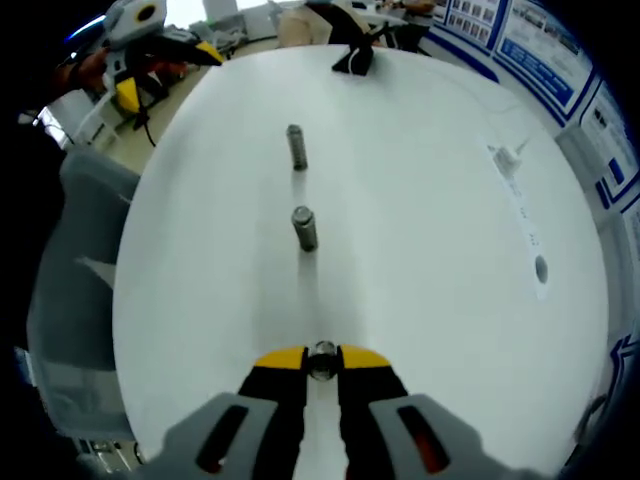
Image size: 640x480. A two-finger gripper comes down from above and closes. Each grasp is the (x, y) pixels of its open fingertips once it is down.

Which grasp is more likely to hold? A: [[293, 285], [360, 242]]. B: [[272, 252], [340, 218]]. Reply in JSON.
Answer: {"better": "B", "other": "misses"}

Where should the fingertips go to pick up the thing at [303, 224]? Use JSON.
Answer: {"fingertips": [[283, 239], [330, 228]]}

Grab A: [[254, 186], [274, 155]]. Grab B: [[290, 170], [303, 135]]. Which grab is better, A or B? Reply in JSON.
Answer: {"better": "B", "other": "misses"}

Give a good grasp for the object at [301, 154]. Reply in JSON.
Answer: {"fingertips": [[275, 153], [320, 148]]}

